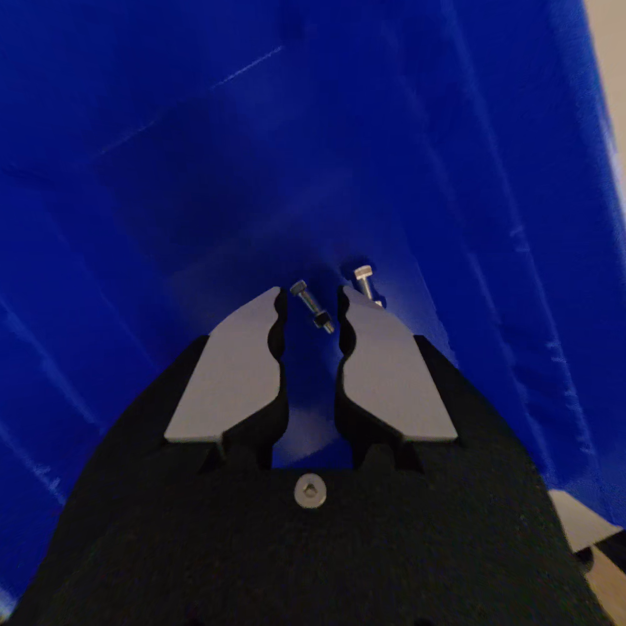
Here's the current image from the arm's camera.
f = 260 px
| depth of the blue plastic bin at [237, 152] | 14.5cm. |
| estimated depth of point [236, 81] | 13.8cm. |
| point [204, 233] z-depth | 15.3cm. |
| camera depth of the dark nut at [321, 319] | 15.3cm. |
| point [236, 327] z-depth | 10.0cm. |
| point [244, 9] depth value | 11.0cm. |
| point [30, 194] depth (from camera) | 13.5cm. |
